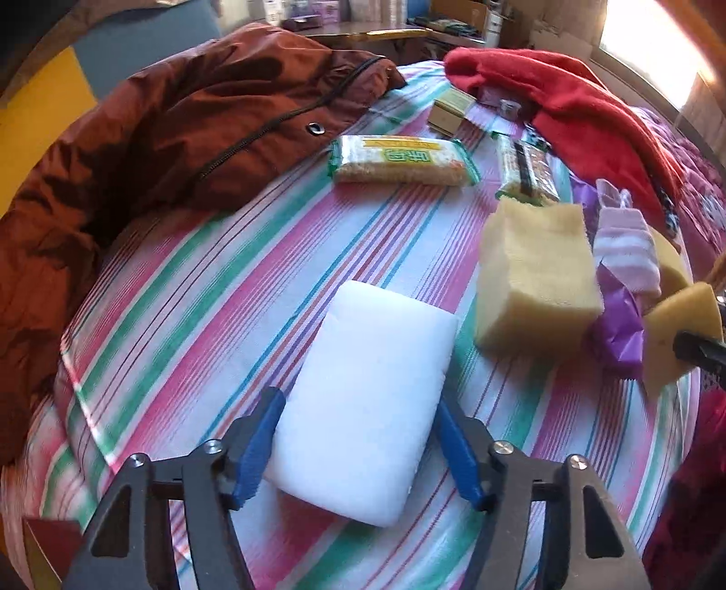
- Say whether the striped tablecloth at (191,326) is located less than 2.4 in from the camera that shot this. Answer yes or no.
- No.
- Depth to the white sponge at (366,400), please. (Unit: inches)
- 4.2 in.
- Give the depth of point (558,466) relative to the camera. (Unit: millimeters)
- 64 mm.
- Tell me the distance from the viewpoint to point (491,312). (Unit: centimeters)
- 12.2 cm.
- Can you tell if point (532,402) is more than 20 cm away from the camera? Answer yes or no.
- No.
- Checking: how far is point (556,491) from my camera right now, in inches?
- 2.2 in.
